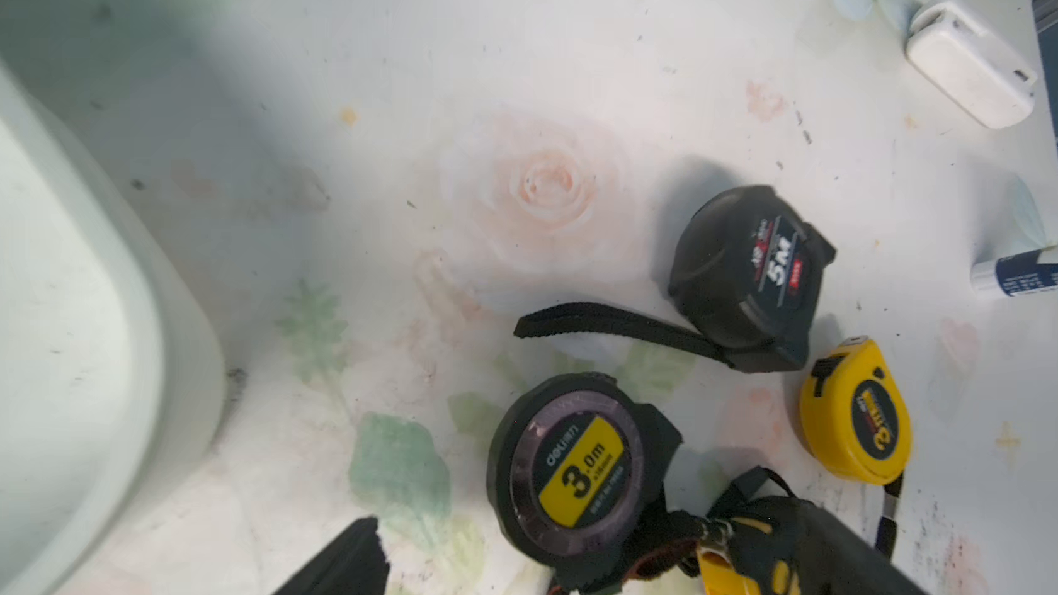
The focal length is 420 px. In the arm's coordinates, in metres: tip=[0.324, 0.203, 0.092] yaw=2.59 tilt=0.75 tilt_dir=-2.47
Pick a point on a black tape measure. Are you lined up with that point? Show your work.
Black tape measure: pixel (584, 446)
Going straight down, the gripper lands at: (537, 486)
Error right in the picture ≈ 0.017 m
Error up in the picture ≈ 0.011 m
Picture right, in the arm's axes = (cos(yaw), sin(yaw)) = (cos(2.59), sin(2.59)) = (-0.852, 0.524)
Picture up, in the arm's axes = (-sin(yaw), cos(yaw)) = (-0.524, -0.852)
Move = error right × picture right + error up × picture up = 0.017 × (-0.852, 0.524) + 0.011 × (-0.524, -0.852) = (-0.020, 0.000) m
New position = tip + move = (0.324, 0.203) + (-0.020, 0.000) = (0.304, 0.203) m
Length of the move = √((-0.020)² + 0.000²) = 0.02000 m
Lined up (within 0.02 m)? 0.02000 ≥ 0.02, so no
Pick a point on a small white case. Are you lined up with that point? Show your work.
Small white case: pixel (958, 50)
Going straight down, the gripper lands at: (537, 486)
Error right in the picture ≈ 0.293 m
Error up in the picture ≈ 0.251 m
Picture right, in the arm's axes = (cos(yaw), sin(yaw)) = (cos(2.59), sin(2.59)) = (-0.852, 0.524)
Picture up, in the arm's axes = (-sin(yaw), cos(yaw)) = (-0.524, -0.852)
Move = error right × picture right + error up × picture up = 0.293 × (-0.852, 0.524) + 0.251 × (-0.524, -0.852) = (-0.381, -0.060) m
New position = tip + move = (0.324, 0.203) + (-0.381, -0.060) = (-0.057, 0.143) m
Length of the move = √((-0.381)² + (-0.060)²) = 0.386 m
Lined up (within 0.02 m)? 0.386 ≥ 0.02, so no
